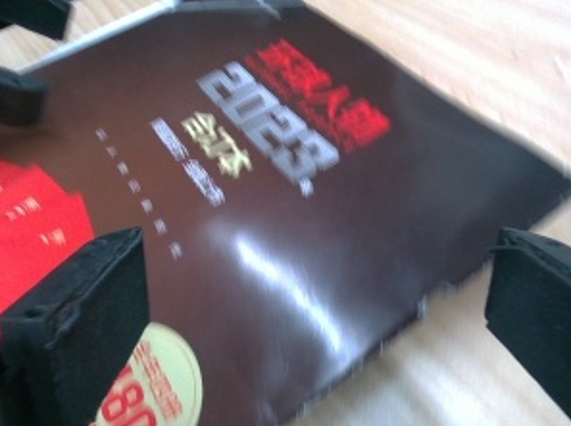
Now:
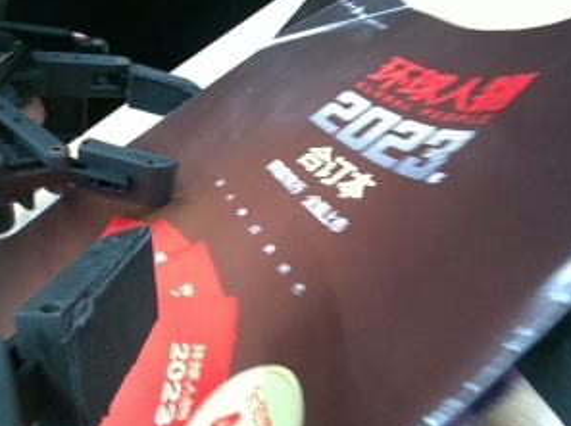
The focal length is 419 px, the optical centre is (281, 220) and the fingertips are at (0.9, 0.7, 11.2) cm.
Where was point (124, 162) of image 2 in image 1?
out of view
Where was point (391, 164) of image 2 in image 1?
[268, 148]
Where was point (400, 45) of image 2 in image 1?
[289, 31]
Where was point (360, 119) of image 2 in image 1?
[243, 93]
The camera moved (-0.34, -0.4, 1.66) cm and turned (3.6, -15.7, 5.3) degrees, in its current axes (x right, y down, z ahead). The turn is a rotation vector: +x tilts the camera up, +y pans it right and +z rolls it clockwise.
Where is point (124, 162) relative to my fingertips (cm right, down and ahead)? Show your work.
In image 1: out of view, so can't triangulate
Estimated depth ≈ 17.2 cm
Right of the camera = (x - centre x) × depth / focal length = (124 - 281) × 17.2 / 419 = -6.4 cm
Down from the camera = (y - centre y) × depth / focal length = (162 - 220) × 17.2 / 419 = -2.4 cm
From the fingertips = (right, down, depth) - fingertips = (-6.4, -2.4, 17.2) - (0.9, 0.7, 11.2) = (-7.3, -3.1, 6.0) cm
Between the fingers? no
